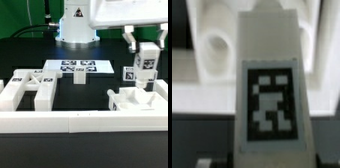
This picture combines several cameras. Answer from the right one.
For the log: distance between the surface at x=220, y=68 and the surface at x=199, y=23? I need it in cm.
It's about 3 cm.
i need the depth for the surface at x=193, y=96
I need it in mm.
Somewhere near 196 mm.
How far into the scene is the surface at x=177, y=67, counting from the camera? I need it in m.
It's 0.20 m away.
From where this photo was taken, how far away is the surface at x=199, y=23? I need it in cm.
It's 18 cm away.
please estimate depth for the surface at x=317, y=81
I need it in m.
The surface at x=317, y=81 sits about 0.20 m away.
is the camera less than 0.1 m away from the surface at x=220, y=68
no
